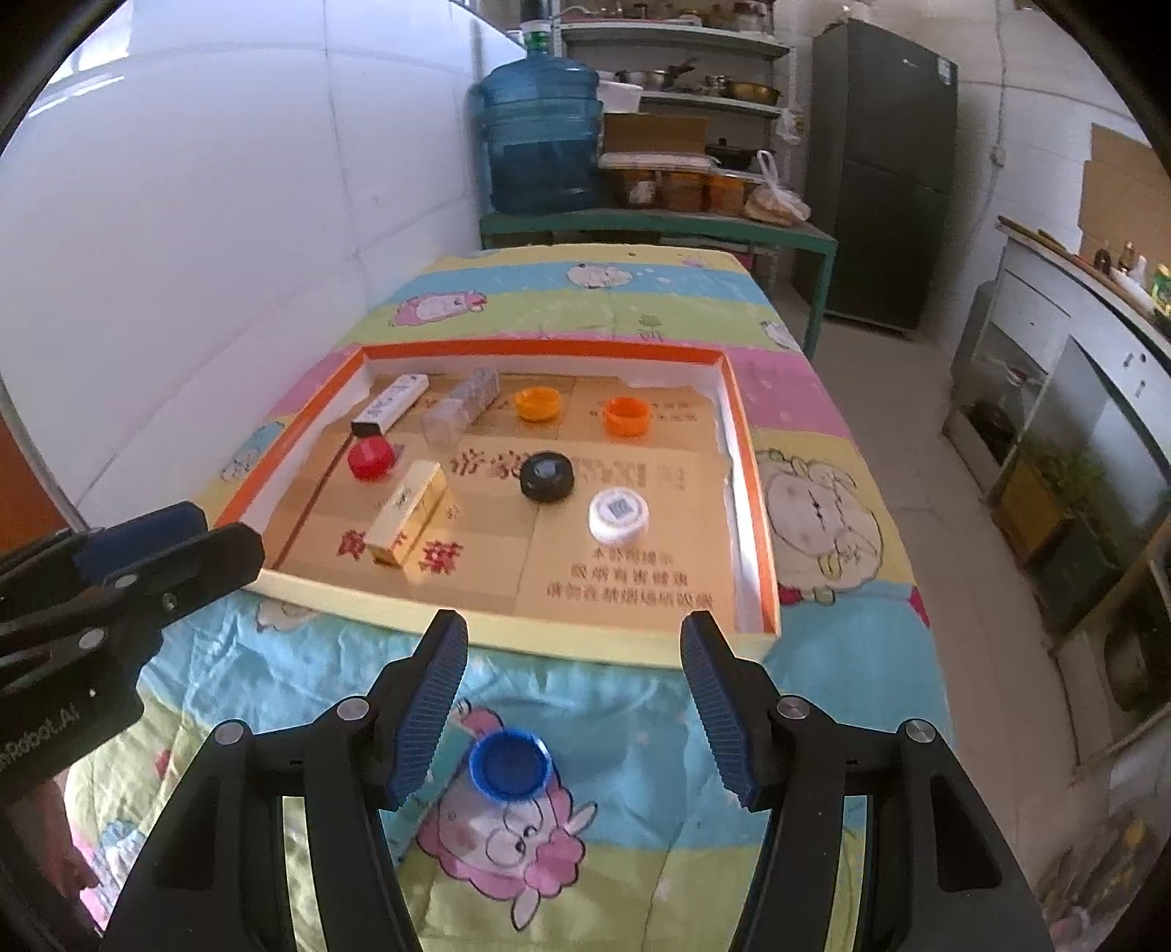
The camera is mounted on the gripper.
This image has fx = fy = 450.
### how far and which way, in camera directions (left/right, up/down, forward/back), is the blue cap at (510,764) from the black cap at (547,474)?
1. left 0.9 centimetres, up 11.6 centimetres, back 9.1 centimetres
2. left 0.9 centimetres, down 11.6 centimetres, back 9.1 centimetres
2

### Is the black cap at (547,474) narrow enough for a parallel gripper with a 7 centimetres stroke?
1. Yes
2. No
1

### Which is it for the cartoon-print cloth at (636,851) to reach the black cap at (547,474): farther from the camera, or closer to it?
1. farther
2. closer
1

